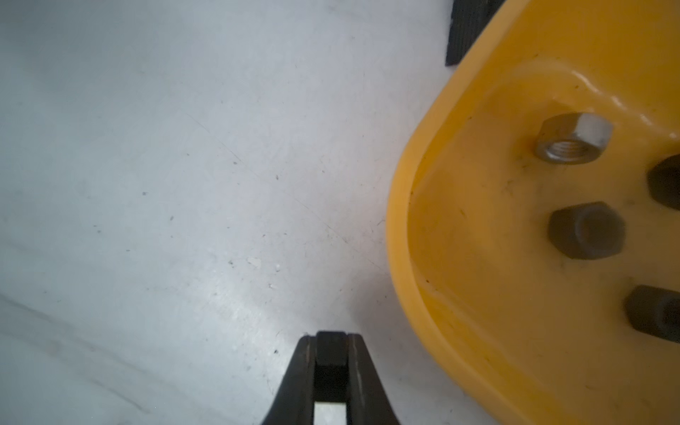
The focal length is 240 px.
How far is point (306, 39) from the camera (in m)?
0.146
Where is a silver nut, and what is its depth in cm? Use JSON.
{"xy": [574, 136], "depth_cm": 10.4}
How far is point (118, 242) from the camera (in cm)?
14.3
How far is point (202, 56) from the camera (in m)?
0.151
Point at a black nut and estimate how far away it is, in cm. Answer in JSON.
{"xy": [586, 227], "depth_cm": 10.9}
